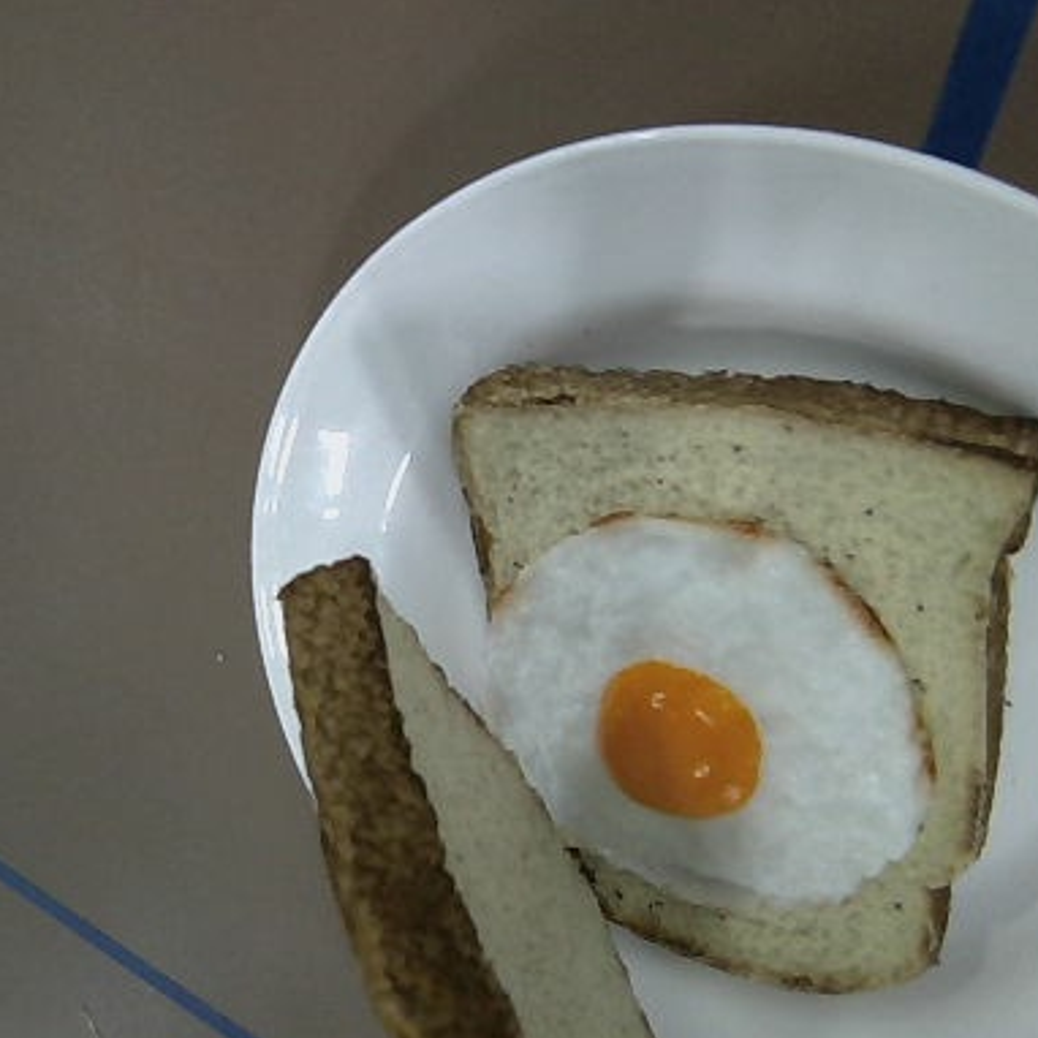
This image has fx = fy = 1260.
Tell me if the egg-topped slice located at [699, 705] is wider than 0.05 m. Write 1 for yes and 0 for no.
1
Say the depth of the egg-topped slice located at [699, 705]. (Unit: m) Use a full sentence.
The range from the camera to the egg-topped slice located at [699, 705] is 0.246 m.
